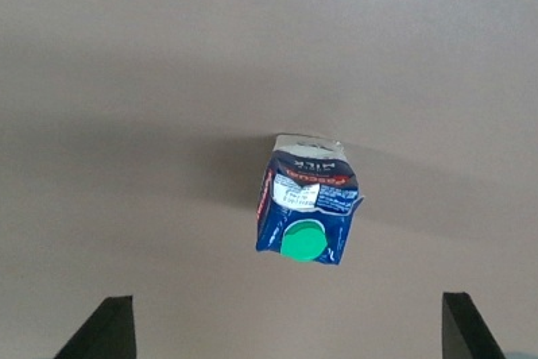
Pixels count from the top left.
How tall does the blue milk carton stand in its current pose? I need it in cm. 20.5
